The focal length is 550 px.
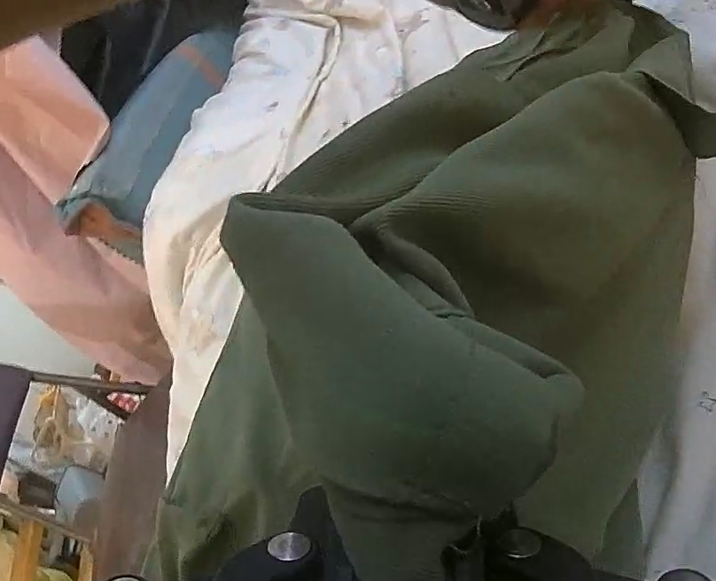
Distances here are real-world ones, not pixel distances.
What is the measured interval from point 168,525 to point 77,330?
0.665 meters

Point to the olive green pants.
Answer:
[481,280]

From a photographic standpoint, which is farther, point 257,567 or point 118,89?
point 118,89

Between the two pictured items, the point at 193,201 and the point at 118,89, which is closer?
the point at 193,201

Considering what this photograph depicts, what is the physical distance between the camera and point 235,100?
2.371 ft

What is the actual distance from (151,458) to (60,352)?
2084mm

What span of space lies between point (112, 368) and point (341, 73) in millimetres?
658

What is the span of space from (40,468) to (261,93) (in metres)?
2.016

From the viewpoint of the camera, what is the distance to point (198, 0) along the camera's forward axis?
0.954 metres

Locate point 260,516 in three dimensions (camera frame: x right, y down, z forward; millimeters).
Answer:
(-55, 124, 281)

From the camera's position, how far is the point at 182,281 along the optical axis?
58.8 centimetres

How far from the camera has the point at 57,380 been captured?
2.581ft

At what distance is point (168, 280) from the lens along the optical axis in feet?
1.921

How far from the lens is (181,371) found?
0.513 m

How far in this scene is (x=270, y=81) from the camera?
0.743 m

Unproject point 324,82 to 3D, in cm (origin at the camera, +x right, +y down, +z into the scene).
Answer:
(-4.8, -27.8, 69.5)

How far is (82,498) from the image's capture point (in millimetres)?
1736

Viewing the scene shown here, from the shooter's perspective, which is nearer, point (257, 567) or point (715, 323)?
point (257, 567)
